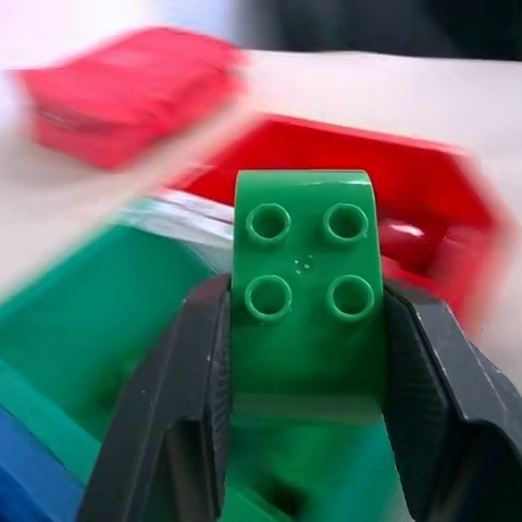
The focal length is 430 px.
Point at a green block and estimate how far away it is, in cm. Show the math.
Pixel: (308, 328)
Endpoints: (308, 171), (308, 417)
Apparent size = 417 - 171 = 246 px
Real size ≈ 5.0 cm
Depth = focal length · real size / apparent size = 430 · 5.0 / 246 = 8.7 cm
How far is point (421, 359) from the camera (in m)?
0.064
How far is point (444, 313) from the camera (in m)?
0.071
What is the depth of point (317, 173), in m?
0.092
